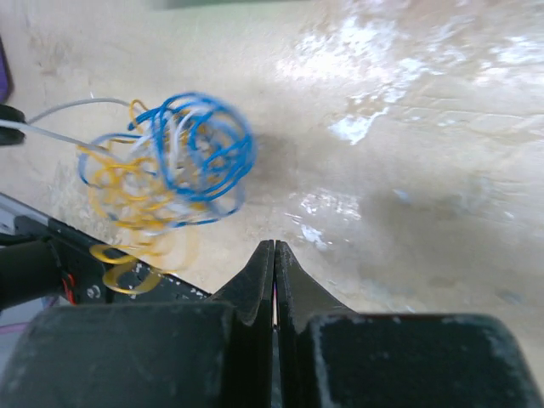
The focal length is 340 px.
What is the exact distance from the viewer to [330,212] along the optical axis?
0.203 m

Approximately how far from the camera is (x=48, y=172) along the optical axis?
379 millimetres

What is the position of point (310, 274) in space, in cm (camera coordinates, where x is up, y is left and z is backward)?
(-4.2, -2.1, -21.7)

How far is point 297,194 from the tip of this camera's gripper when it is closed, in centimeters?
7.0

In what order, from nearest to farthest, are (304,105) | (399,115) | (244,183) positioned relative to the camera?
(399,115)
(304,105)
(244,183)

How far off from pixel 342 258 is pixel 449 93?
0.346 ft

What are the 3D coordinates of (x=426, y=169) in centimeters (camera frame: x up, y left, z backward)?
(2.0, -7.6, -17.1)

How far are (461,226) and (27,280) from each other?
38.8 centimetres

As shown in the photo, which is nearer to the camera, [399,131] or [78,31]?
[399,131]

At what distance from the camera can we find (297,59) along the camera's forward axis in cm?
19.9

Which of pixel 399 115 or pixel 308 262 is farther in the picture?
pixel 308 262

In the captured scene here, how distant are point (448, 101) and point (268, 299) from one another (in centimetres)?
13.8

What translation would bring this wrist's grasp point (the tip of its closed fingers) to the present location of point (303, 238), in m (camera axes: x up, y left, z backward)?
(-0.001, -0.018, -0.066)

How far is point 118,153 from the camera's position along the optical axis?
0.992 feet

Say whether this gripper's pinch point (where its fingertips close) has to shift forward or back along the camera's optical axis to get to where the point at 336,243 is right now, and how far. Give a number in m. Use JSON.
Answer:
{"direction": "forward", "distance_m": 0.055}

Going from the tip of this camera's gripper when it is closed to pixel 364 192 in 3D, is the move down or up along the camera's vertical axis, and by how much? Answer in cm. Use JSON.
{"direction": "up", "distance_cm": 2.7}

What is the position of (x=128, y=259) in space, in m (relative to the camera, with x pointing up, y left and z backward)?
(-0.048, 0.144, -0.319)

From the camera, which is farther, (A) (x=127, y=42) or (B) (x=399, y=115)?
(A) (x=127, y=42)

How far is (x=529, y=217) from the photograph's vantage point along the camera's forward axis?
5.94 inches

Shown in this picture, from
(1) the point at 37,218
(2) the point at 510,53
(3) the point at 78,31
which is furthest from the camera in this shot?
(1) the point at 37,218

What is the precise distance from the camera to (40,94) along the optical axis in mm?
364

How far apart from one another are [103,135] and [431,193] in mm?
289

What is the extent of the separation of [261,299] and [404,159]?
0.127 metres

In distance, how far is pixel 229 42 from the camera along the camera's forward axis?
223mm

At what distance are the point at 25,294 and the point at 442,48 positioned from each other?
0.411 meters

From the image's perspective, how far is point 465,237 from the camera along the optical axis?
166 millimetres

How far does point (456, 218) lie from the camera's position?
0.547ft
